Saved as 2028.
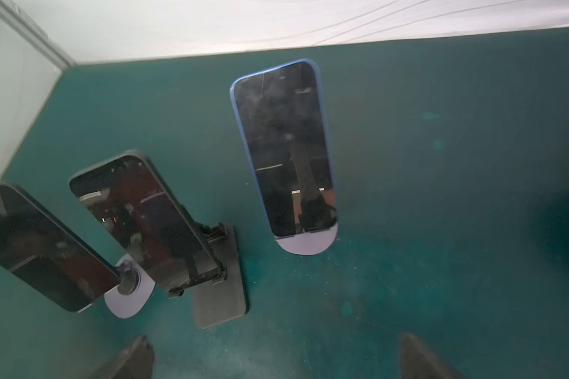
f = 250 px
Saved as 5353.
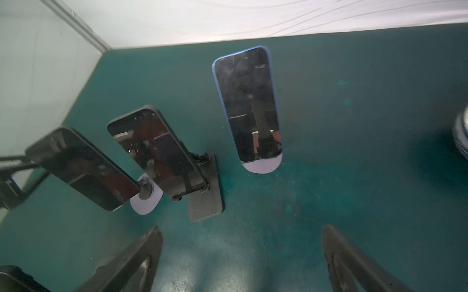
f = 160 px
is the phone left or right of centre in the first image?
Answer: left
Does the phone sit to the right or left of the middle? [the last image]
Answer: left
